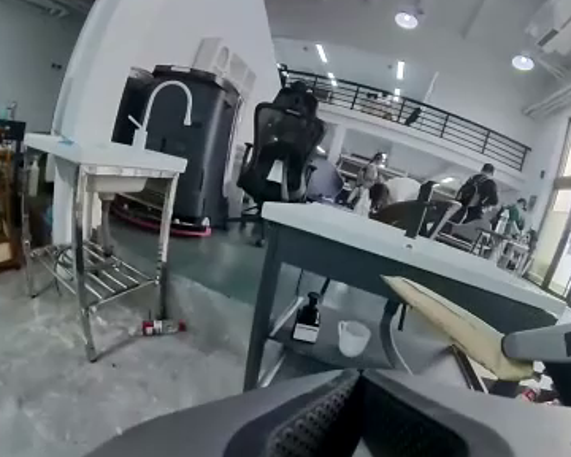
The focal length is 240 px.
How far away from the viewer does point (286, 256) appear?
1.643ft

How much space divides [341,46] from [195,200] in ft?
23.408

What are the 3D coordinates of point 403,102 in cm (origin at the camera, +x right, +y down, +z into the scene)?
(301.1, -358.2, 573.3)

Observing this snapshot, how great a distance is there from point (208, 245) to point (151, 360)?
786mm

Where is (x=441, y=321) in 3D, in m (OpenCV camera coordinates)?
(0.158, 0.096, 0.200)

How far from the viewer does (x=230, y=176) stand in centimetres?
196.7

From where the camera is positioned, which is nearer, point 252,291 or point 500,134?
point 252,291

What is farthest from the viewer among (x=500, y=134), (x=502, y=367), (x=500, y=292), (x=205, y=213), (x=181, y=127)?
(x=500, y=134)

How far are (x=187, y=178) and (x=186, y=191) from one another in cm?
7.7

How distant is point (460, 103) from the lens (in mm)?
5006

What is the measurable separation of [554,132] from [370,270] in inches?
285.33

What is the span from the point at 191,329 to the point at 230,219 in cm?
98.8

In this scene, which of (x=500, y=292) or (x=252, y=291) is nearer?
(x=500, y=292)

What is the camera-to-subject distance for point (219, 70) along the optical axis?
8.895 ft

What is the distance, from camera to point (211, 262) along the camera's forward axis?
1.336 metres

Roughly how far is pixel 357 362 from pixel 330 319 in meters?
0.205

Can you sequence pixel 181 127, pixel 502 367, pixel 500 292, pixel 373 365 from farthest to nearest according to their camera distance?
pixel 181 127 > pixel 373 365 > pixel 500 292 > pixel 502 367

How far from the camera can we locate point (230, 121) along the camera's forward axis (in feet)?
5.542

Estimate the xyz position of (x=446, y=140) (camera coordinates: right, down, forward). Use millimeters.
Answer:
(3961, -2424, 5134)

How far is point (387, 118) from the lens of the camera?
19.477 ft

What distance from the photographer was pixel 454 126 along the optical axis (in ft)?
16.935

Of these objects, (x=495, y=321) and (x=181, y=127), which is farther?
(x=181, y=127)

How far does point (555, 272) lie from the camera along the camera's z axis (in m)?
2.776
